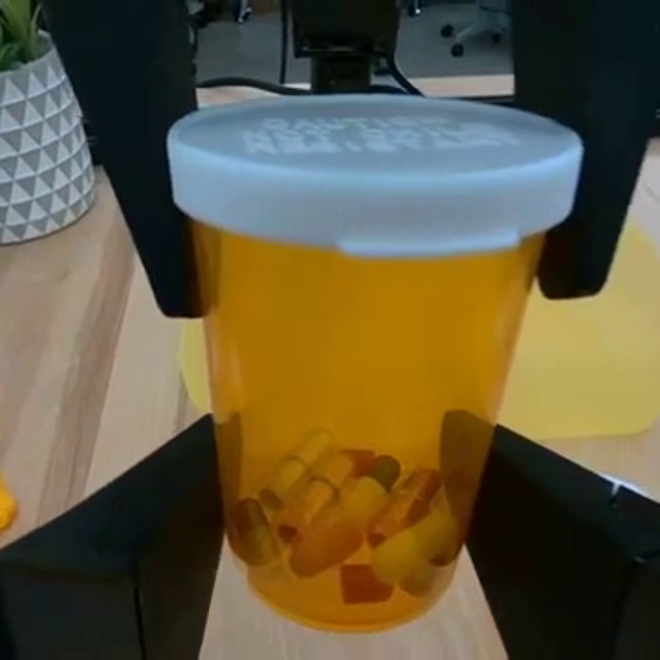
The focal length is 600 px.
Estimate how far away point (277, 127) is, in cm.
7.1
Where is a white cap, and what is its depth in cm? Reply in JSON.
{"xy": [369, 175], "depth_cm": 5.7}
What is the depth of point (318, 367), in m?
0.068
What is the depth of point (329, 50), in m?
0.511
